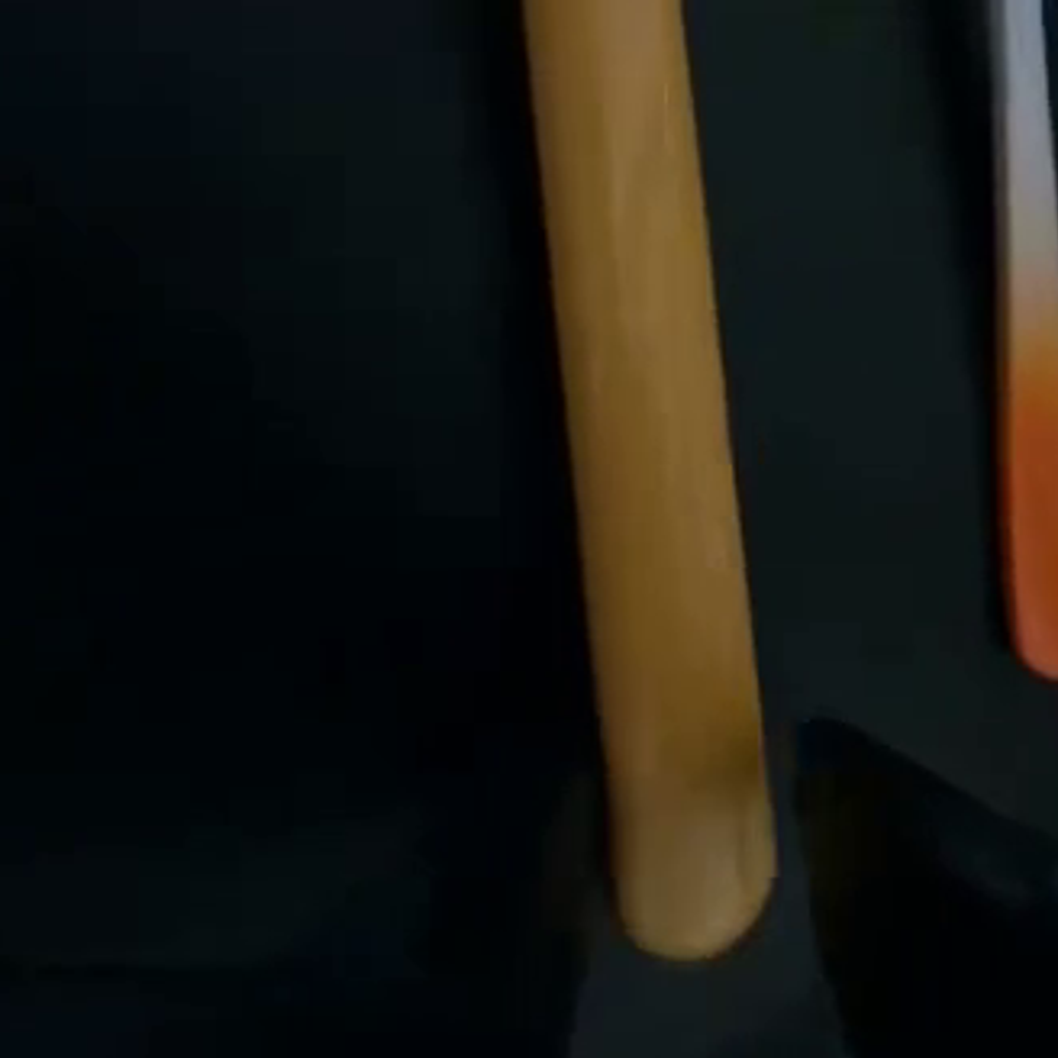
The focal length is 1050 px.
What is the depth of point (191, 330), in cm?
8.9
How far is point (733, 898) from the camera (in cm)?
10.0
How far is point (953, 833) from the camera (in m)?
0.08
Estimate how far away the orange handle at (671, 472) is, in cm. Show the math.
Physical size: about 1.4 cm
Edges: (576, 483), (730, 466)
Size in the image = sqrt((730 - 576)^2 + (483 - 466)^2) = 155 px
Distance = focal length * physical size / size in the image = 1050 * 1.4 / 155 = 9.5 cm
